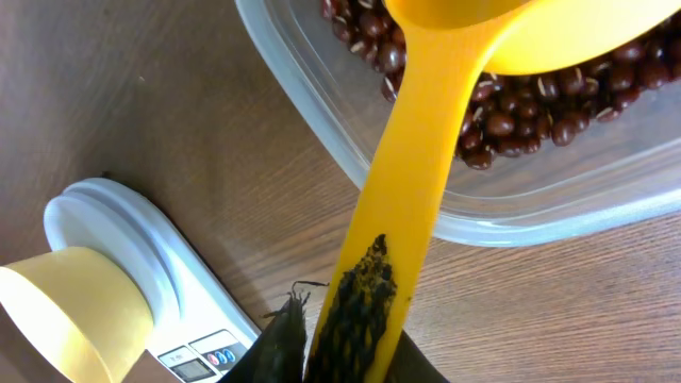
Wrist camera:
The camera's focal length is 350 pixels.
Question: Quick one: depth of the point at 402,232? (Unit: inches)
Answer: 2.7 inches

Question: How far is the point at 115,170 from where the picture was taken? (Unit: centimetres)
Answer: 27.4 centimetres

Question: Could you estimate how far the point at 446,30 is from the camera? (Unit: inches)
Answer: 3.1 inches

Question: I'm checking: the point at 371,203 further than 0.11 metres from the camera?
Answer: Nope

